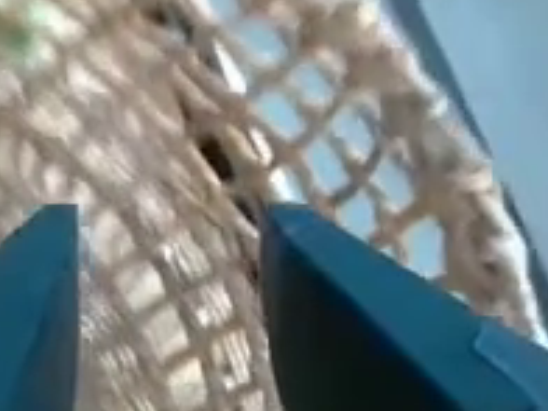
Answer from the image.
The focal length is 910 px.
Of the spot at (x=280, y=267) and the spot at (x=18, y=384), the camera is closer to the spot at (x=18, y=384).
The spot at (x=538, y=395) sits 0.069 m from the camera.
Of the spot at (x=29, y=269) and the spot at (x=521, y=135), the camera is farther from the spot at (x=521, y=135).
